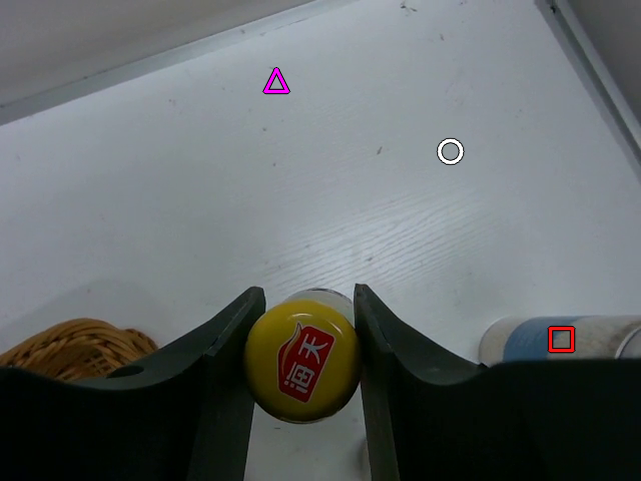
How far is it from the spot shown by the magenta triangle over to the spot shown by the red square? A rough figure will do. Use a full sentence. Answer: The estimated distance from the spot shown by the red square to the spot shown by the magenta triangle is 291 mm.
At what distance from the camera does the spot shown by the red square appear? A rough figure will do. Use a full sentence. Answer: As far as I can tell, the spot shown by the red square is 205 mm from the camera.
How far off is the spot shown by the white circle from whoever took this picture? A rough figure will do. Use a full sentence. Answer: The depth of the spot shown by the white circle is 333 mm.
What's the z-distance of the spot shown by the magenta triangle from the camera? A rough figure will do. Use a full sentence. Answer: The distance from the camera to the spot shown by the magenta triangle is 346 mm.
